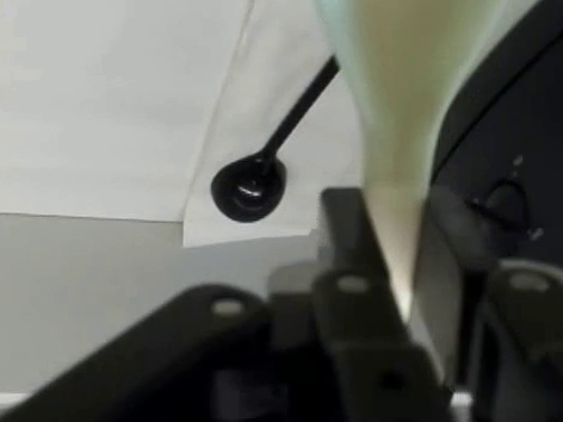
**How far off is pixel [331, 299] from whoever took this picture (centimeters)?**
Seen from the camera, pixel [331, 299] lies at a depth of 12.6 cm.

**How far off is pixel [50, 271] from whoever took this picture (centimeters)?**
Seen from the camera, pixel [50, 271] lies at a depth of 47.8 cm.

**How far off is pixel [222, 82] from whoever took this picture (centimeters)?**
Seen from the camera, pixel [222, 82] lies at a depth of 40.0 cm.

**How far off is pixel [273, 132] from whoever took this picture (centimeters)?**
Seen from the camera, pixel [273, 132] lies at a depth of 43.9 cm.

**How far off is pixel [172, 281] from whoever took this picture (centimeters)?**
Seen from the camera, pixel [172, 281] lies at a depth of 49.9 cm.

